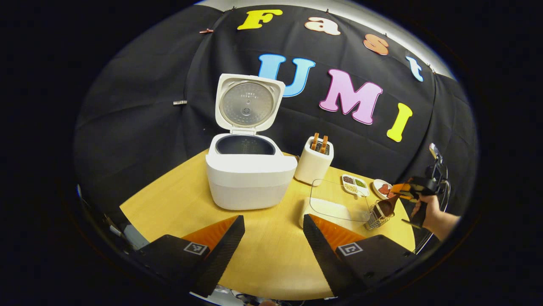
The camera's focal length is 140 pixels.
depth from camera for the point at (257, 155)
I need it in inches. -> Its depth is about 13 in.
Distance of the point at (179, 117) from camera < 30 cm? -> No
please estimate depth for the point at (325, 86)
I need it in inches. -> Estimated at 24 in.
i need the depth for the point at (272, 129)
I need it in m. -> The point at (272, 129) sits about 0.79 m away.
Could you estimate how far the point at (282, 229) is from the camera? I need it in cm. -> It's 34 cm away.
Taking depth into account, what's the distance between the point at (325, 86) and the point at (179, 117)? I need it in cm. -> Around 94 cm, point to point.
